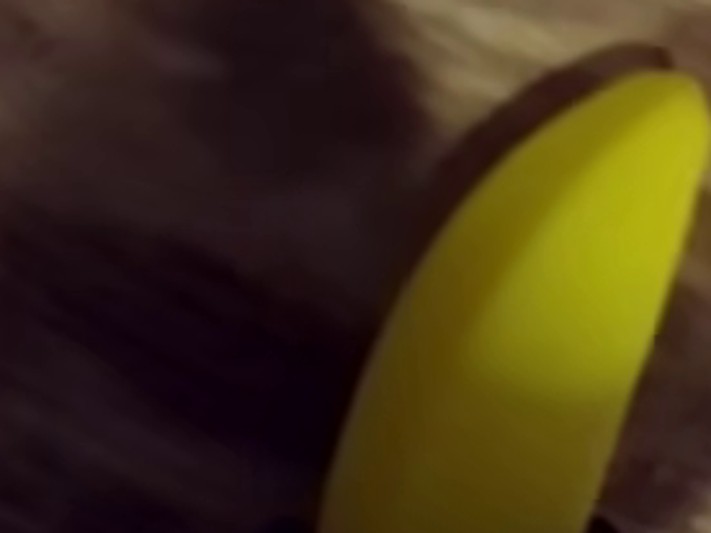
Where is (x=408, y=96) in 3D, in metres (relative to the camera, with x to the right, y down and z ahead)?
(0.006, -0.021, 0.121)

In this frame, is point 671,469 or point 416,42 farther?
point 671,469

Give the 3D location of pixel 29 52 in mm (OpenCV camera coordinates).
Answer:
(-39, -26, 114)

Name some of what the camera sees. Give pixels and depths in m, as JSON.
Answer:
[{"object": "banana", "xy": [526, 356], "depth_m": 0.103}]

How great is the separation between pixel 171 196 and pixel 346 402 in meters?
0.036

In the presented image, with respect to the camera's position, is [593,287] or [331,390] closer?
[593,287]

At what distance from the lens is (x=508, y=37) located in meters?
0.120

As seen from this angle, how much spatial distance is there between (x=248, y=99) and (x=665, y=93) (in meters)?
0.049

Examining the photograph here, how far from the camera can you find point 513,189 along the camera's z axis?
4.31 inches

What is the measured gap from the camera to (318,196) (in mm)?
124

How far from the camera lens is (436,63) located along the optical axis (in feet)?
0.396

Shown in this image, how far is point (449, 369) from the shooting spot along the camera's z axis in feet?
0.340

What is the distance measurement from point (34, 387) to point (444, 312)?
0.056 m

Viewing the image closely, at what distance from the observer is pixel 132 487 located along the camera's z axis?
131 mm

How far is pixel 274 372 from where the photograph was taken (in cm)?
12.9

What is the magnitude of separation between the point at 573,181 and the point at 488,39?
24 millimetres

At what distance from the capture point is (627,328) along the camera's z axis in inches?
4.18
